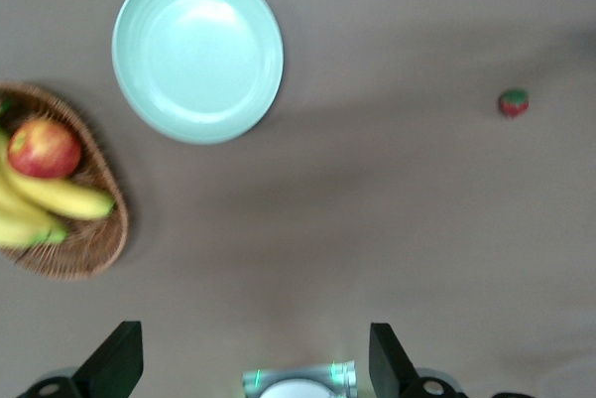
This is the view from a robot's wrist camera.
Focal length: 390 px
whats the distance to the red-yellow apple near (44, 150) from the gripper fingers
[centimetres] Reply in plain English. The gap from the gripper tips to the red-yellow apple near (44, 150) is around 39 cm.
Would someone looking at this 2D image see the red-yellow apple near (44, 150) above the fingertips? Yes.
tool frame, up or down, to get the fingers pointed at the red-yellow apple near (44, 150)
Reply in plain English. In the tool frame, the vertical direction toward the red-yellow apple near (44, 150) is up.
